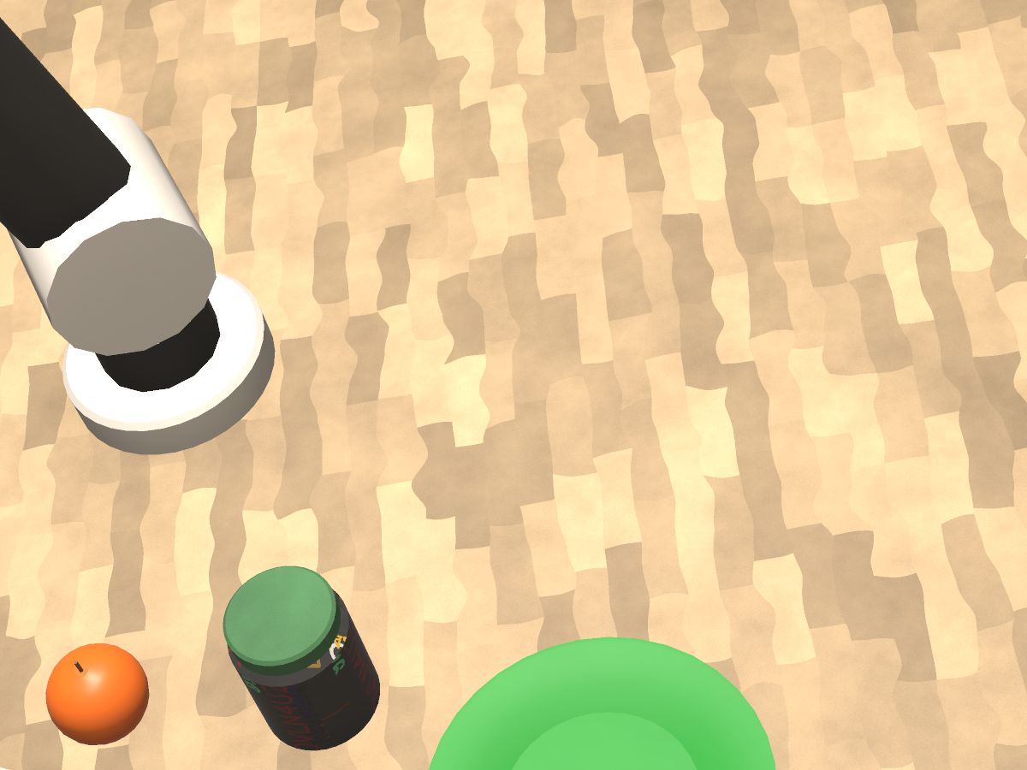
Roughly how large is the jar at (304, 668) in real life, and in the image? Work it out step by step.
Physical size: about 11.6 cm
Edges: (260, 573), (340, 744)
Size in the image = sqrt((340 - 260)^2 + (744 - 573)^2) = 189 px
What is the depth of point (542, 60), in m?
1.541
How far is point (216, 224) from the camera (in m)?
1.496
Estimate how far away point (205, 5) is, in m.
1.658
